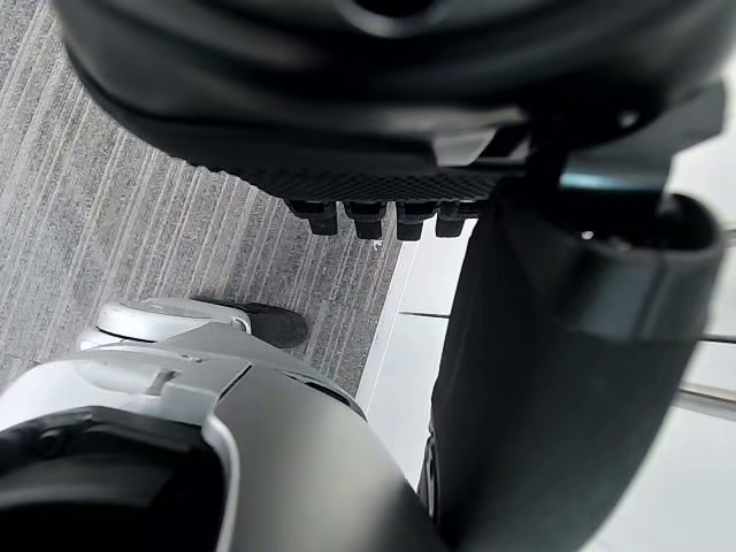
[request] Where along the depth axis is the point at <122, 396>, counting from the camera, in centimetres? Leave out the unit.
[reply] 7.4
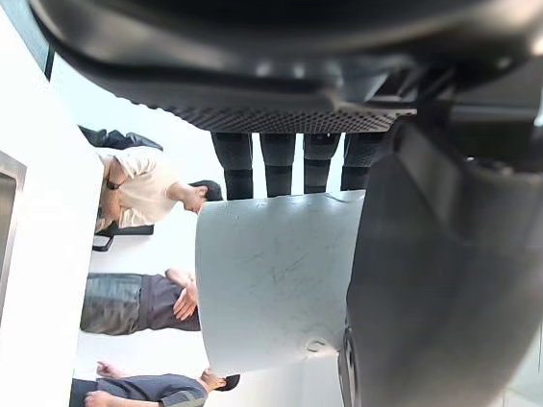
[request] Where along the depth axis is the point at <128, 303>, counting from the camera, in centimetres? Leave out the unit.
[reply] 121.5
